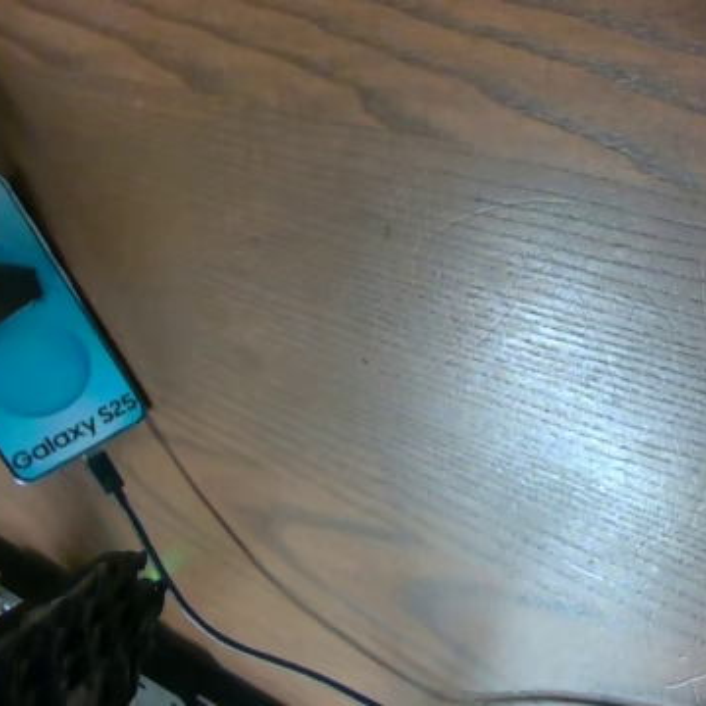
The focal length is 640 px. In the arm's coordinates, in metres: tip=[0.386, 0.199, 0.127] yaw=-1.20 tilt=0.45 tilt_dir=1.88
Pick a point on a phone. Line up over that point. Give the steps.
Phone: at (40, 379)
Where the gripper would land: (618, 311)
Error right in the image: about -0.275 m
Error up in the image: about -0.070 m
Image right, in the arm's axes = (cos(yaw), sin(yaw)) = (cos(-1.20), sin(-1.20)) = (0.362, -0.932)
Image up, in the arm's axes = (-sin(yaw), cos(yaw)) = (0.932, 0.362)
Move = error right * image right + error up * image up = -0.275 * (0.362, -0.932) + (-0.070) * (0.932, 0.362) = (-0.165, 0.231) m
New position = tip + move = (0.386, 0.199) + (-0.165, 0.231) = (0.221, 0.430) m
Length of the move = sqrt((-0.165)^2 + 0.231^2) = 0.284 m
Lined up before the move (within 0.02 m)? 0.284 >= 0.02, so no
